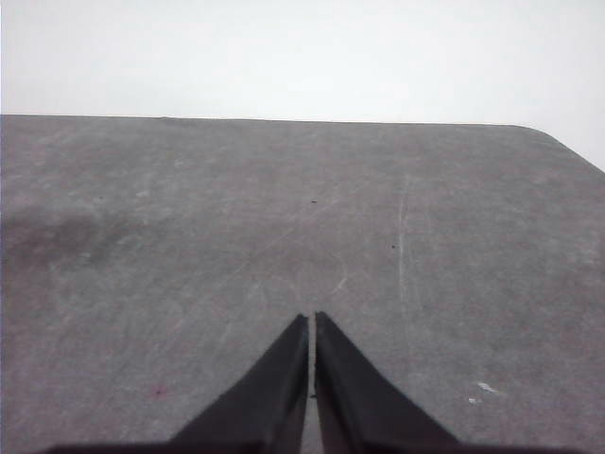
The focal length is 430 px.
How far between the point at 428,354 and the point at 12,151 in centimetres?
57.0

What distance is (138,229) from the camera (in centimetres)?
40.2

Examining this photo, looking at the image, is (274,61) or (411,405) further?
(274,61)

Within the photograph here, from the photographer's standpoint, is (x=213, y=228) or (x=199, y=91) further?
(x=199, y=91)

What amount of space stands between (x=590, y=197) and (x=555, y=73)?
0.273 m

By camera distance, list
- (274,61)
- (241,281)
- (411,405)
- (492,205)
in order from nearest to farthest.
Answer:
(411,405) → (241,281) → (492,205) → (274,61)

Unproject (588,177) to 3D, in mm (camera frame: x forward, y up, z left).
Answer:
(534, 60, -345)

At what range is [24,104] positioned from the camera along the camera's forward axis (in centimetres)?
69.6

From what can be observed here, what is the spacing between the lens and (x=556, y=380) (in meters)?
0.265

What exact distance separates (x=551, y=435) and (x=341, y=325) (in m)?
0.136

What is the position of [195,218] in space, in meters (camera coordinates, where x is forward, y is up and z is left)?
(0.425, 0.008, 0.115)

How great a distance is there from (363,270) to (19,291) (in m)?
0.265

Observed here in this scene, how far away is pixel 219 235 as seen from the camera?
398 mm

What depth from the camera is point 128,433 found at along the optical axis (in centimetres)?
22.7

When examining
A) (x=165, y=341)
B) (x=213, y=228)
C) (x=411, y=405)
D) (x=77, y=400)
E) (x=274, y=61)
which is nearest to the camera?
(x=411, y=405)

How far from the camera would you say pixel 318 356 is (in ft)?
0.329

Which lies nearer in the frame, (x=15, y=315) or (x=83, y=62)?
(x=15, y=315)

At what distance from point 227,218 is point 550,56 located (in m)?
0.555

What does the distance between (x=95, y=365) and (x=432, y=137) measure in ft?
1.802

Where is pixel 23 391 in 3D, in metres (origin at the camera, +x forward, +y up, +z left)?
(0.247, -0.096, 0.166)

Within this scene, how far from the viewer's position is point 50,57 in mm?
659

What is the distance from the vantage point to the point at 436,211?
1.478 ft

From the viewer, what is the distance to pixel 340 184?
1.643ft
